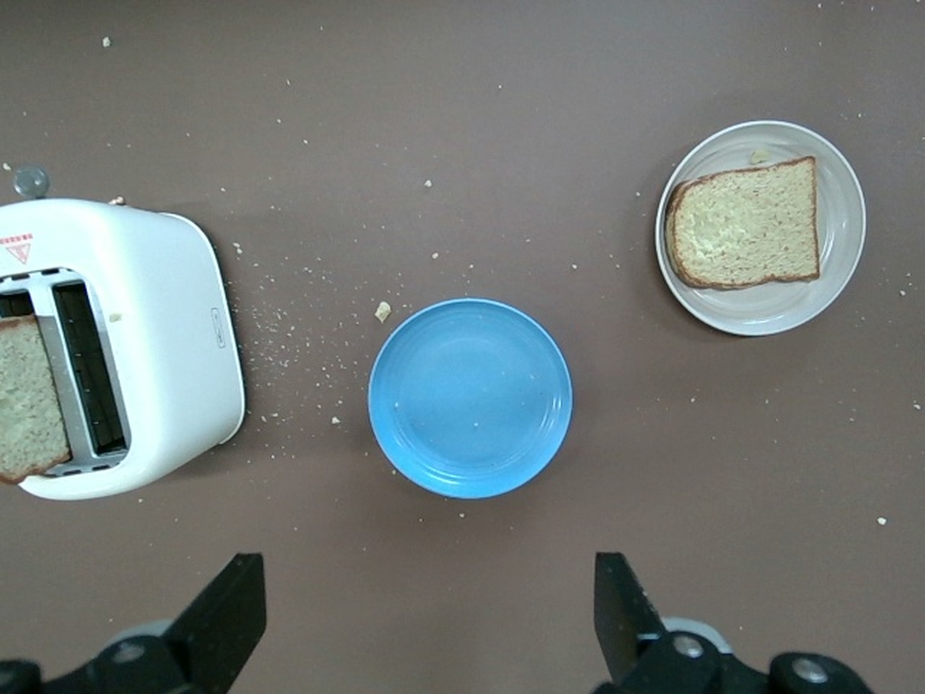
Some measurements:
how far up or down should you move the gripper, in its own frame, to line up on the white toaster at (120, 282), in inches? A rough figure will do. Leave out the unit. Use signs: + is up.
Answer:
+4
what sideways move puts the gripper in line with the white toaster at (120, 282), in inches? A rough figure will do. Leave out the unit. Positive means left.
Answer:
+9
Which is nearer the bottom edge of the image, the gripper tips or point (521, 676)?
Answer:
point (521, 676)
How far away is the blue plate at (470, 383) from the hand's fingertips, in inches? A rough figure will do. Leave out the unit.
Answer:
16
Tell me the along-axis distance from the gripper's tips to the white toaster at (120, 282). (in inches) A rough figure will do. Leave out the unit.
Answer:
9
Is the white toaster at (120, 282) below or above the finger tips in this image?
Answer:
above
